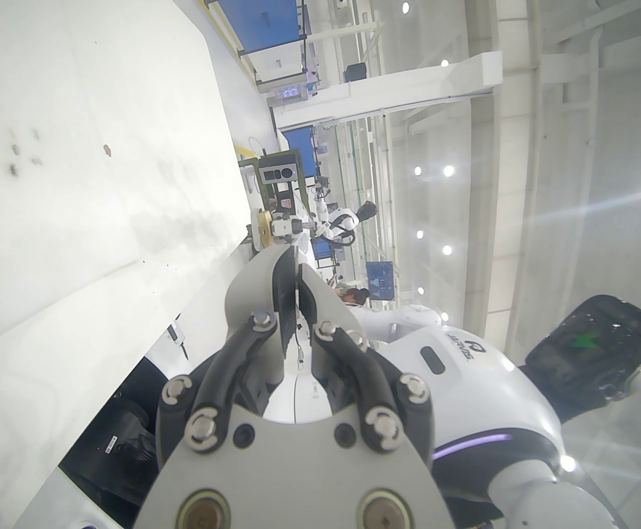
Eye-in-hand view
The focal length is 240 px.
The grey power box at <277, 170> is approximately 0.041 m in width.
